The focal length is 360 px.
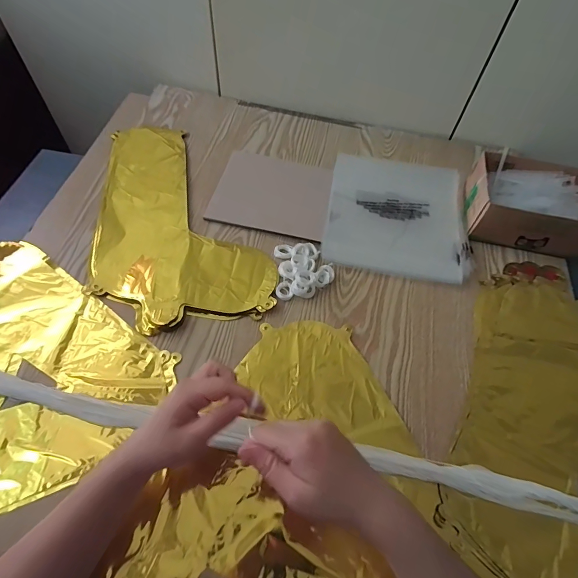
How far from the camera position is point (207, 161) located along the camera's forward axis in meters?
0.652

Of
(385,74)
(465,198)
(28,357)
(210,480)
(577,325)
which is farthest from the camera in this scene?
(385,74)

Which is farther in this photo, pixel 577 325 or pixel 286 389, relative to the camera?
pixel 577 325

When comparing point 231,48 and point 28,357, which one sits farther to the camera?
point 231,48

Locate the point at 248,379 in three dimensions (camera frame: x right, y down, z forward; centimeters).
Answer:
(-5.0, 11.2, 42.8)

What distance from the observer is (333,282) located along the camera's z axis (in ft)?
1.697

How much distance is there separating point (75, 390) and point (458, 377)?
0.463m

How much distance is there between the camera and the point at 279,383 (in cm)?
42.8

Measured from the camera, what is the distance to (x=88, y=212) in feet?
1.841

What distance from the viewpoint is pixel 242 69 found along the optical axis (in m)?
0.717

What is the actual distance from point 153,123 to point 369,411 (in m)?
0.629

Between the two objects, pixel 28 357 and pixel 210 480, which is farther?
pixel 28 357

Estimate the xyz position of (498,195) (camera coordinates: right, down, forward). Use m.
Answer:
(0.320, -0.140, 0.577)

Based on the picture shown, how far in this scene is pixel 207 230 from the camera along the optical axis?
0.558 metres

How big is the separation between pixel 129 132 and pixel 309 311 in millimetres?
475

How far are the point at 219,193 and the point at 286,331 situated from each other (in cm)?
27.5

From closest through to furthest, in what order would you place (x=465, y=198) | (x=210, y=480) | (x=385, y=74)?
(x=210, y=480) → (x=465, y=198) → (x=385, y=74)

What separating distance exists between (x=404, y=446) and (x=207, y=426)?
0.774 ft

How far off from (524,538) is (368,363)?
0.759 ft

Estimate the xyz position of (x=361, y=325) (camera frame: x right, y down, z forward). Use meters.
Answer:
(0.096, 0.051, 0.485)

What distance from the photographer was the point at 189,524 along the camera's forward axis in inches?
13.84

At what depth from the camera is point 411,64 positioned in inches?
26.09

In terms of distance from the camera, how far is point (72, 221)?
0.550 meters
